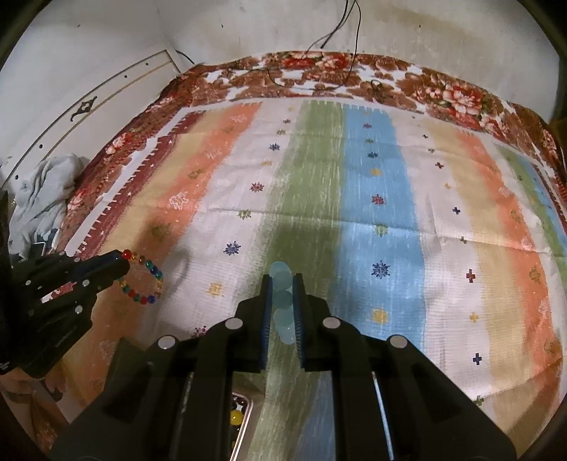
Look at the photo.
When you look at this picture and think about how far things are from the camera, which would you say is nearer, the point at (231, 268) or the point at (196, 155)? the point at (231, 268)
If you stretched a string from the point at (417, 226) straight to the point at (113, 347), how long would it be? 458 mm
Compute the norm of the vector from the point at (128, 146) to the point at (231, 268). 584 mm
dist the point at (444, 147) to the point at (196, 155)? 568 mm
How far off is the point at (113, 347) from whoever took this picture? 192 mm
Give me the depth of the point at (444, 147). 378 mm
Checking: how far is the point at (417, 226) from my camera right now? 270 mm
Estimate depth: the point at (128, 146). 522 mm
